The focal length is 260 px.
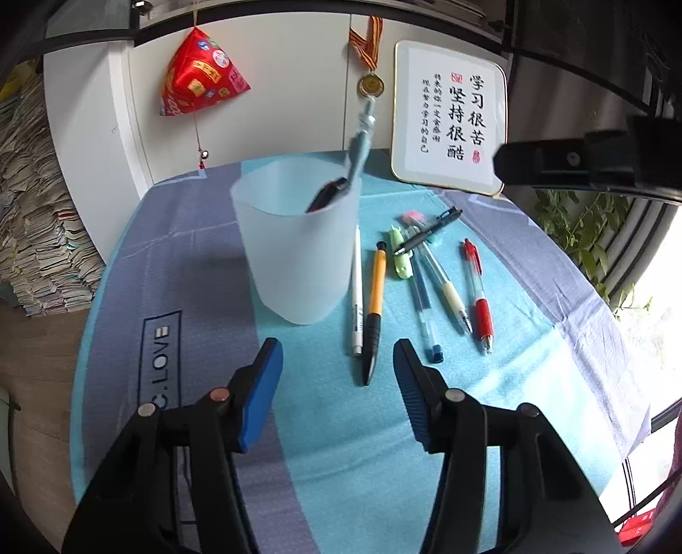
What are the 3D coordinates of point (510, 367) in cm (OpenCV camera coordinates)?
(12.9, 6.9, 16.3)

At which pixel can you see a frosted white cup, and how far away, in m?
[299, 252], 0.138 m

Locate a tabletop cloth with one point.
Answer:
(513, 380)

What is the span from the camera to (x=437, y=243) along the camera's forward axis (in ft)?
0.859

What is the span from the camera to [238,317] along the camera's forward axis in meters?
0.186

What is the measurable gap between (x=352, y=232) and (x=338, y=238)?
20mm

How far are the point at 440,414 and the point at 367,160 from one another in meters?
0.412

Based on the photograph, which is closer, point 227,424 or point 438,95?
point 227,424

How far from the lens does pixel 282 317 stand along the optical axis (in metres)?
0.190

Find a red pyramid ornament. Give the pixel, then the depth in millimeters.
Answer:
[200, 85], 318 millimeters

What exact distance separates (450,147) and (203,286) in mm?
366

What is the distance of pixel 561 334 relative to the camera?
182 millimetres

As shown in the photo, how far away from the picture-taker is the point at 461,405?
0.069 metres

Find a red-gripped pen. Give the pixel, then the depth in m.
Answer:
(480,294), 0.209 m

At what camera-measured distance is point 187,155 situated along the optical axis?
51.2cm

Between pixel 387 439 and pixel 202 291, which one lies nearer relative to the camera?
pixel 387 439

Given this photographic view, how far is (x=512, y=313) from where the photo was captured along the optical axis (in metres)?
0.200

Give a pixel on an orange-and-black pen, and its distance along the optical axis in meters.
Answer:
(375, 298), 0.197 meters

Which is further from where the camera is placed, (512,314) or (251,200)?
(512,314)

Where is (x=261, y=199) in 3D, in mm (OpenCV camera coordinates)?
(-53, -52, 160)

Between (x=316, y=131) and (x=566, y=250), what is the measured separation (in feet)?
2.227

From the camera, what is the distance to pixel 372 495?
4.23 inches
